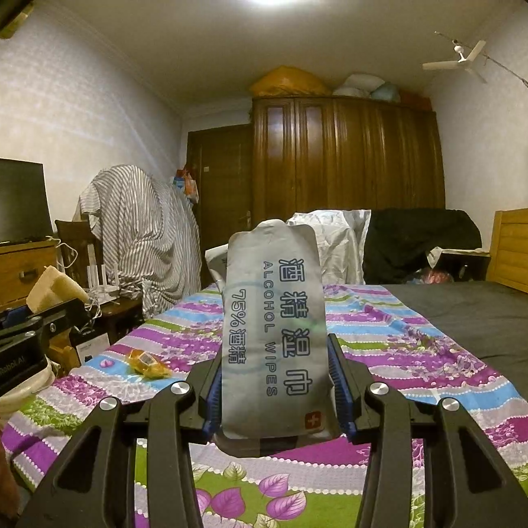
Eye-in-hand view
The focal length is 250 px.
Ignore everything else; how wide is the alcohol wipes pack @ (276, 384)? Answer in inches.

~1.6 in

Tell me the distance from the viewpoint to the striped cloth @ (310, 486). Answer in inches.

~7.9 in

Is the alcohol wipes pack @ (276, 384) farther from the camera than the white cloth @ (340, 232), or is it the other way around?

The white cloth

